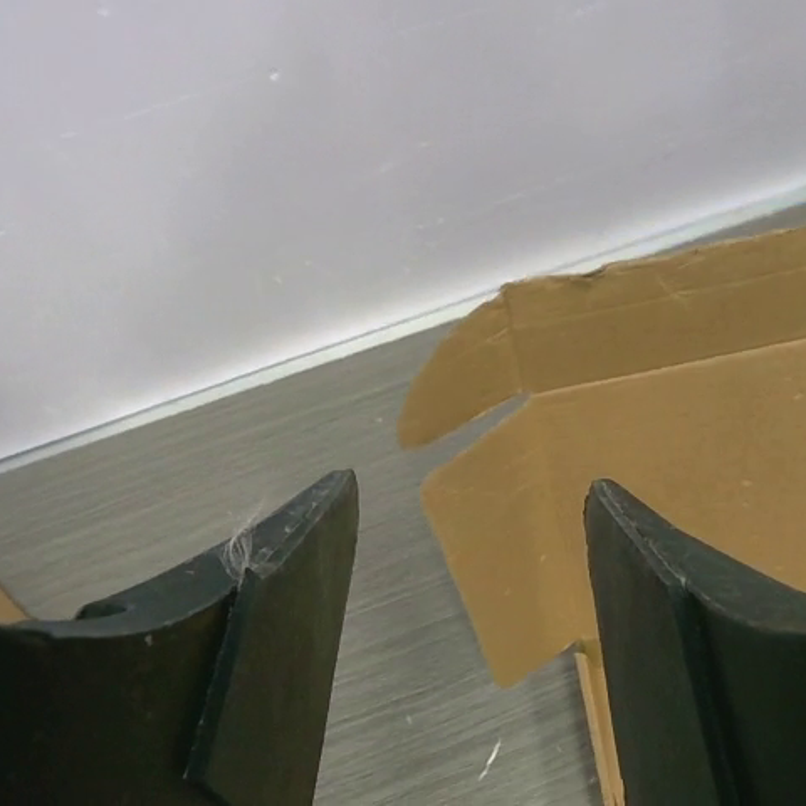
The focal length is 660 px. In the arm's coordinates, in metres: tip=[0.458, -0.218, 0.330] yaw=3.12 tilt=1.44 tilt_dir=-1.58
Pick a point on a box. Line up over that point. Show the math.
Box: at (796, 390)
Going straight down, the gripper lands at: (507, 667)
Error right in the image ≈ 0.122 m
Error up in the image ≈ 0.080 m
Image right, in the arm's axes = (cos(yaw), sin(yaw)) = (cos(3.12), sin(3.12)) = (-1.000, 0.022)
Image up, in the arm's axes = (-sin(yaw), cos(yaw)) = (-0.022, -1.000)
Move = error right * image right + error up * image up = 0.122 * (-1.000, 0.022) + 0.080 * (-0.022, -1.000) = (-0.124, -0.077) m
Target = tip + move = (0.458, -0.218) + (-0.124, -0.077) = (0.334, -0.295) m
Distance to move = sqrt((-0.124)^2 + (-0.077)^2) = 0.146 m
Lined up to begin with (within 0.02 m)? 0.146 >= 0.02, so no
